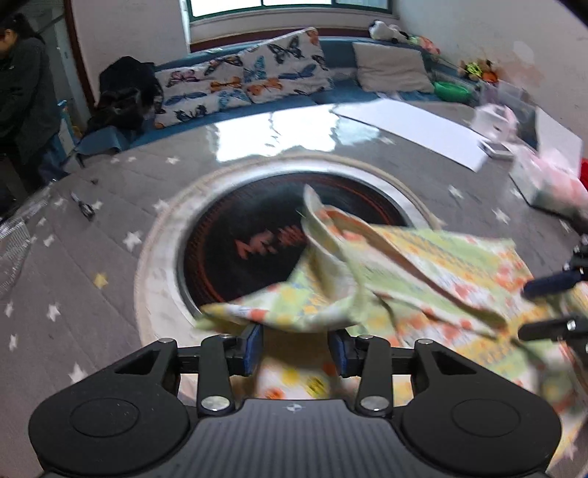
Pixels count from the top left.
Find the distance between the grey star-patterned table at [92, 257] and the camera. (Unit: m)
Answer: The distance from the camera to the grey star-patterned table at [92, 257] is 0.251 m.
What depth does the camera see the black round hob at [250, 235] at (m)?
Answer: The range from the camera to the black round hob at [250, 235] is 0.260 m.
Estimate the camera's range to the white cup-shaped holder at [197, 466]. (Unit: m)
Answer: I can't spot any white cup-shaped holder.
Let me know whether the white board at [412, 132] is farther from the camera than 0.2 m. True or false?
Answer: true
distance from camera to the spot at pixel [144, 234] (m)?
Answer: Relative to the camera, the spot at pixel [144, 234] sits at a depth of 0.269 m.
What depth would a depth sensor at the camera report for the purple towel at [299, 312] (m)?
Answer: I can't tell, because I don't see any purple towel.
Need the farther of the spot at pixel [167, 169] and the spot at pixel [101, 365] from the camera.
Answer: Of the pair the spot at pixel [167, 169] and the spot at pixel [101, 365], the one farther out is the spot at pixel [167, 169].
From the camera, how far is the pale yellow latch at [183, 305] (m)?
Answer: This photo doesn't show any pale yellow latch.
